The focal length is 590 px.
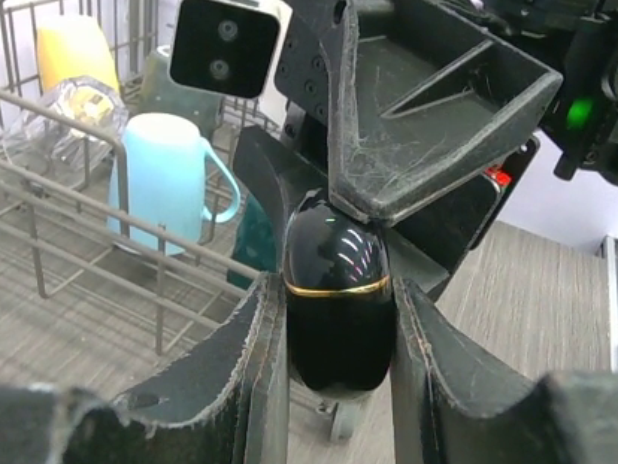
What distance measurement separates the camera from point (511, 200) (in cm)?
79.8

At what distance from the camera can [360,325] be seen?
122 millimetres

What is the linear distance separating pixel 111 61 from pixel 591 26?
0.564 meters

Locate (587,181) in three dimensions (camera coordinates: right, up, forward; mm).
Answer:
(367, 67, 743)

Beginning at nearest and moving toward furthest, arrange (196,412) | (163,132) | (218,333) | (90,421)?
1. (90,421)
2. (196,412)
3. (218,333)
4. (163,132)

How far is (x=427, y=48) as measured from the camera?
176 mm

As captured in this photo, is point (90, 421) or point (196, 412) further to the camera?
point (196, 412)

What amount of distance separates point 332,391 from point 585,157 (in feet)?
0.613

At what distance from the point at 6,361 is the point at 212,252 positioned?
212 millimetres

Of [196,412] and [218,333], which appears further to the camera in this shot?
[218,333]

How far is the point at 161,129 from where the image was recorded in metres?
0.494

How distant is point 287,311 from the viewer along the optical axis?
123mm

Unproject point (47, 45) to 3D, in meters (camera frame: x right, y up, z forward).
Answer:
(-0.278, 0.199, 0.639)

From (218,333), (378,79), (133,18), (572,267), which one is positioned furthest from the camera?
(133,18)

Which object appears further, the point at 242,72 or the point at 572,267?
the point at 572,267

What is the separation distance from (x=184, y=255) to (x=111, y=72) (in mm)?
261

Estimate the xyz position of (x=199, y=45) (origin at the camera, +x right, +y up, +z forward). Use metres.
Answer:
(-0.045, 0.078, 0.245)

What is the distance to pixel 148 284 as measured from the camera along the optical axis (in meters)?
0.552

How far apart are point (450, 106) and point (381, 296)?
0.202 feet

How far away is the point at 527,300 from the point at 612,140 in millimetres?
406

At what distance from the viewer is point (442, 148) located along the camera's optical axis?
0.135 m

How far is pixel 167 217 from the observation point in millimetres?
503

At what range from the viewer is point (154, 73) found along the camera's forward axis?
63.9 cm
